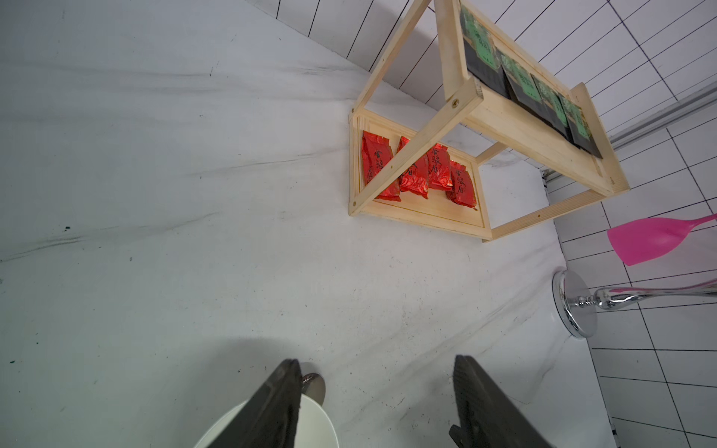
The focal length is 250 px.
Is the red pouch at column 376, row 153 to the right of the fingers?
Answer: yes
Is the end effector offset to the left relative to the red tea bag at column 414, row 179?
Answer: yes
